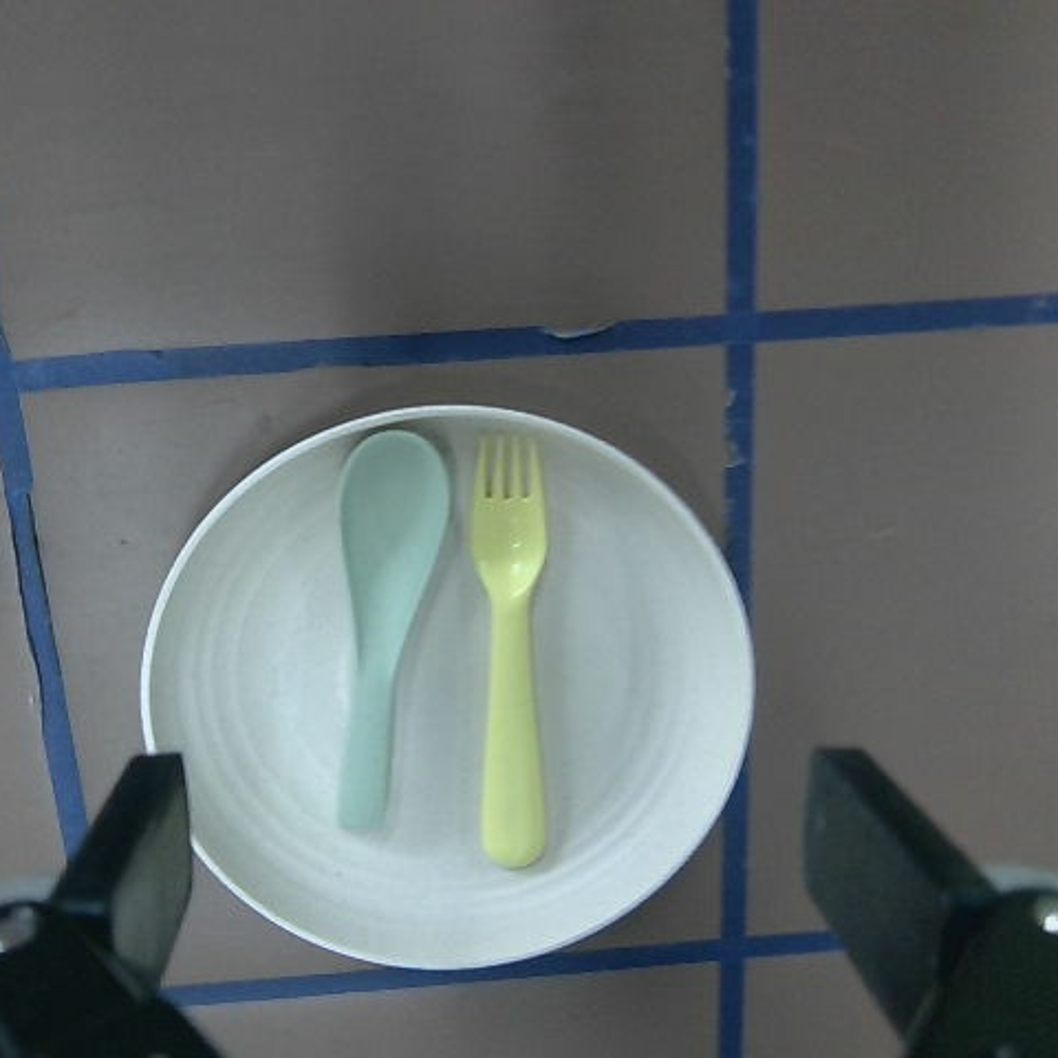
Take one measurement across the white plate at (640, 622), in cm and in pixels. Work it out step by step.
Physical size ≈ 19.9 cm
Edges: (333, 430), (569, 942)
Size in the image = √((569 − 333)² + (942 − 430)²) = 564 px
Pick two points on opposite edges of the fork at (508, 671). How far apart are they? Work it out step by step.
Physical size ≈ 15.4 cm
Edges: (508, 437), (508, 867)
Size in the image = 867 − 437 = 430 px
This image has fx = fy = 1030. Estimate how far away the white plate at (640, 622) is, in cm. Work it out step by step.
Depth = focal length × physical size / size in the image = 1030 × 19.9 / 564 = 36.3 cm
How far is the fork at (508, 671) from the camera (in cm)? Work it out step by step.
Depth = focal length × physical size / size in the image = 1030 × 15.4 / 430 = 36.9 cm
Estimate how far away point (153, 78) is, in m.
0.31
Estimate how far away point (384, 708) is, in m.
0.35
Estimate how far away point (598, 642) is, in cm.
36.4
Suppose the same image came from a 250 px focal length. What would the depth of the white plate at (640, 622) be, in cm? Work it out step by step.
Depth = focal length × physical size / size in the image = 250 × 19.9 / 564 = 8.8 cm
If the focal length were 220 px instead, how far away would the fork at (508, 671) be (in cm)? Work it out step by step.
Depth = focal length × physical size / size in the image = 220 × 15.4 / 430 = 7.9 cm
